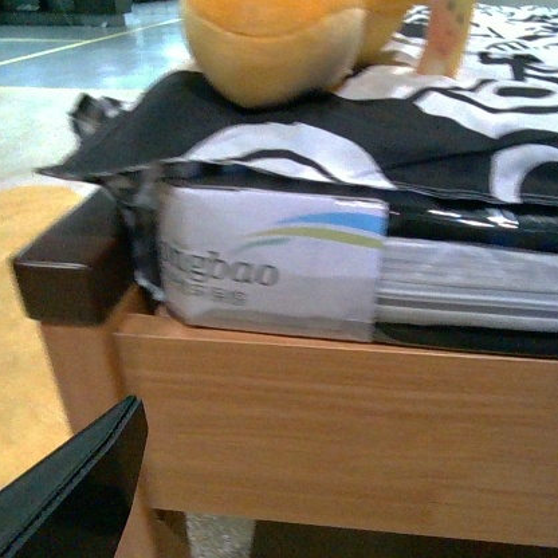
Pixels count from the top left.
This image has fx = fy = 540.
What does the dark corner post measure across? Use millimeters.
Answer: 62 mm
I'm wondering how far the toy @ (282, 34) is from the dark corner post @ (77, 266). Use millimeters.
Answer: 149 mm
